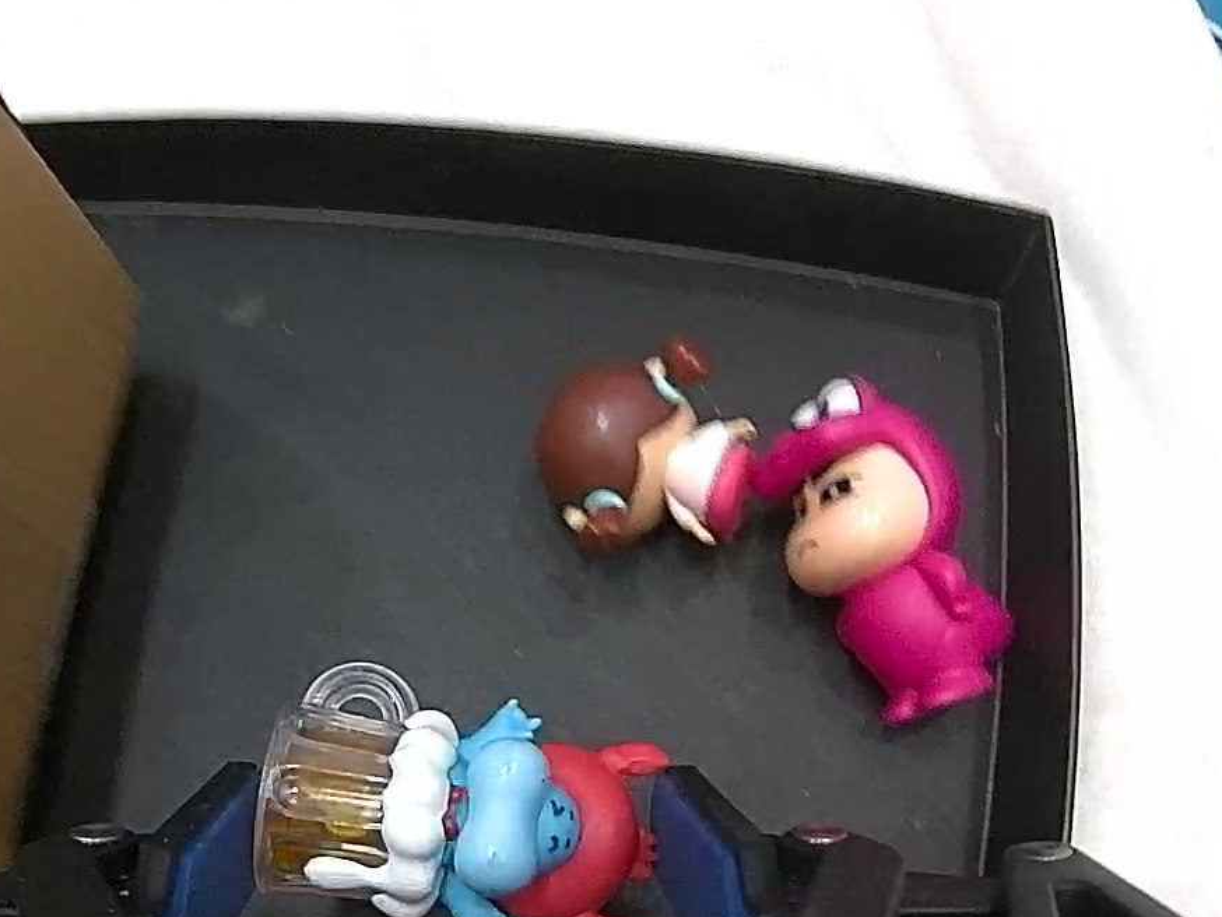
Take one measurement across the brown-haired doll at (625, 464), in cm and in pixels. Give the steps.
Real span ≈ 4.1 cm
Edges: (549, 492), (746, 421)
Apparent span = √((746 - 549)² + (492 - 421)²) = 209 px
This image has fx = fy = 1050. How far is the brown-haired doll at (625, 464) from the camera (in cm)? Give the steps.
Depth = focal length · real span / apparent span = 1050 · 4.1 / 209 = 20.6 cm
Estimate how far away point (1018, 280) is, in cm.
21.2
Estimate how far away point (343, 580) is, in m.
0.217
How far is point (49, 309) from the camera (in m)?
0.183
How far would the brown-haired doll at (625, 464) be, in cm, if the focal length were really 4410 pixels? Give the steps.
Depth = focal length · real span / apparent span = 4410 · 4.1 / 209 = 86.5 cm
